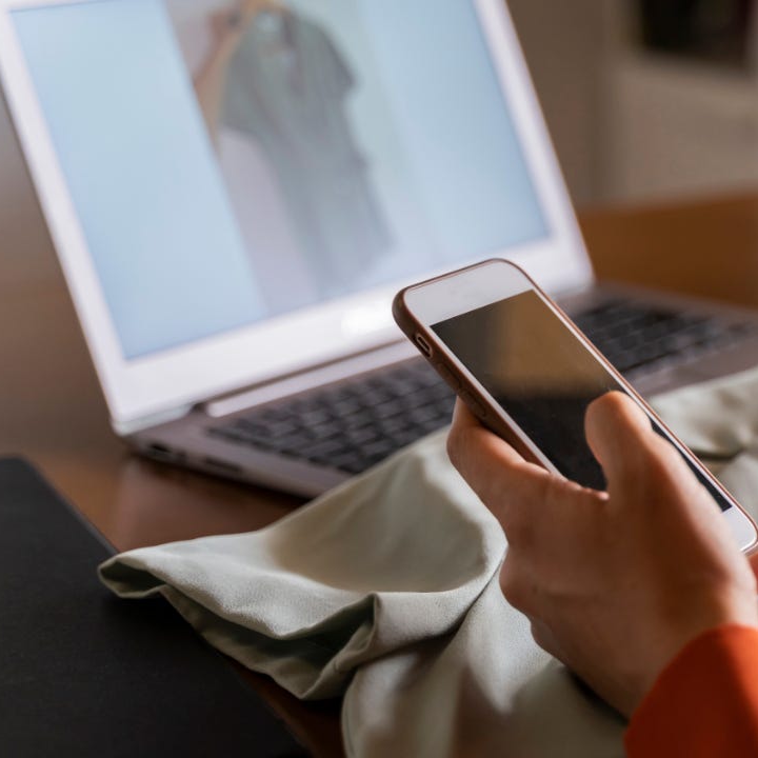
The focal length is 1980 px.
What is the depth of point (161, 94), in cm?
85.4
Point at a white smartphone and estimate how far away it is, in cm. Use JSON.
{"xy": [532, 371], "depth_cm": 65.5}
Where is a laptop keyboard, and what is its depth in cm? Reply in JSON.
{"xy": [426, 401], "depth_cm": 84.1}
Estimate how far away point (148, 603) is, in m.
0.654
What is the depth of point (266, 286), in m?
0.878
